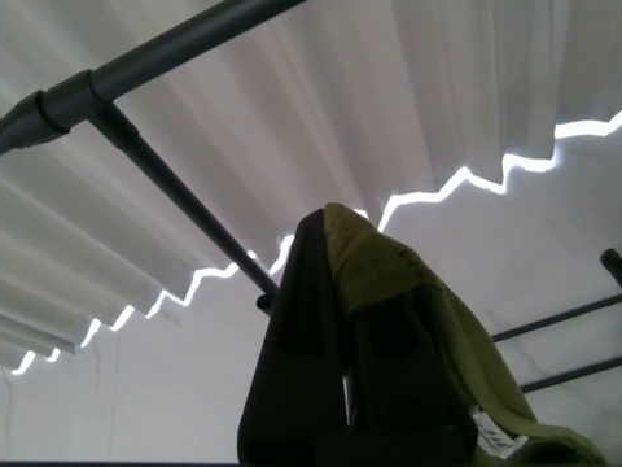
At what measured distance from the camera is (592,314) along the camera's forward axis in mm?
1112

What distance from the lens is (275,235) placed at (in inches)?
58.44

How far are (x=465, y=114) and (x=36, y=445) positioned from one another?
186.5 cm

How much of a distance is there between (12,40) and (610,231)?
5.132 feet

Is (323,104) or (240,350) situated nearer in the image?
(323,104)

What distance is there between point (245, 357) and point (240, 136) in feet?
2.400

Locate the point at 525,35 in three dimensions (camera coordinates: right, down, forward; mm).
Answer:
(537, -495, 1059)

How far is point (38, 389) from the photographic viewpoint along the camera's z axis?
63.47 inches

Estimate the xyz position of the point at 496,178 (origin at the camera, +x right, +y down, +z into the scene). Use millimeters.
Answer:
(611, -181, 1390)

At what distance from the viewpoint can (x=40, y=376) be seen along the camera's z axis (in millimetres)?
1641

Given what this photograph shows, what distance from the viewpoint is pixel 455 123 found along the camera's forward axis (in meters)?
1.251

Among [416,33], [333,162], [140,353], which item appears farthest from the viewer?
[140,353]

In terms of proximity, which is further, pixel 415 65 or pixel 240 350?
pixel 240 350

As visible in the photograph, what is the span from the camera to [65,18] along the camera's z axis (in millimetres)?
820

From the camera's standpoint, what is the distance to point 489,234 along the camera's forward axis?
1324 millimetres

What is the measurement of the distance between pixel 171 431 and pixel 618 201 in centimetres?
155.4

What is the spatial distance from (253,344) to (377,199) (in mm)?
647

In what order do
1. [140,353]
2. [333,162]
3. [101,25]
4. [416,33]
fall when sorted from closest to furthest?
[101,25] → [416,33] → [333,162] → [140,353]

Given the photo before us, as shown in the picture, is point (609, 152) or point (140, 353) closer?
point (609, 152)

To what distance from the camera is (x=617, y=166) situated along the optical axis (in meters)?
1.294

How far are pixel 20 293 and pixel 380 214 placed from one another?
1.292 m

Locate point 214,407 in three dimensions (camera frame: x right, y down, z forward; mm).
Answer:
(-314, 570, 1348)

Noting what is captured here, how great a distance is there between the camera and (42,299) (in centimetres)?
145.8
